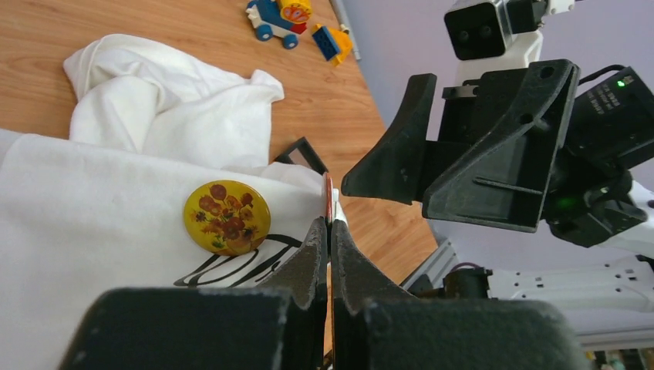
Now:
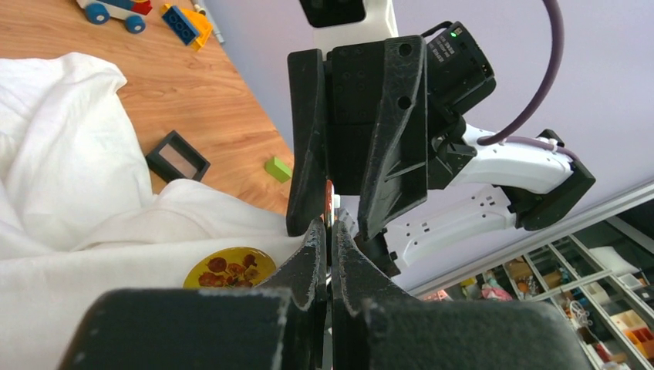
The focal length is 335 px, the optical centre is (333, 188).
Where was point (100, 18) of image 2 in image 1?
[266, 36]
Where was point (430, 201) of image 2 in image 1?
[549, 251]
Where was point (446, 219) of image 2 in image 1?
[565, 277]
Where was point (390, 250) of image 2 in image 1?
[491, 295]
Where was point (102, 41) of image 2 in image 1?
[263, 55]
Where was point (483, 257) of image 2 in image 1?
[603, 332]
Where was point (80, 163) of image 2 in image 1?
[230, 155]
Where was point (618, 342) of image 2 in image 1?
out of view
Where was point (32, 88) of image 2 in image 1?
[210, 91]
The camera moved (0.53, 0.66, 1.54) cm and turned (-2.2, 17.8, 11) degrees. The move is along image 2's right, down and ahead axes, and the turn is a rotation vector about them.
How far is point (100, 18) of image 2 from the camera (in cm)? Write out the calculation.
Match in image 1: (266, 36)
Lens distortion: small
With the camera's turn undone = (266, 36) rotated by (2.2, -17.8, -11) degrees = (109, 27)
Disparity in x = 109 - 100 = 9 px, too small to triangulate
Depth ≈ 46.0 cm
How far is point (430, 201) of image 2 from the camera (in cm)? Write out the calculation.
Match in image 1: (549, 251)
Lens distortion: small
With the camera's turn undone = (549, 251) rotated by (2.2, -17.8, -11) degrees = (428, 203)
Disparity in x = 428 - 430 = -2 px, too small to triangulate
Depth ≈ 83.5 cm
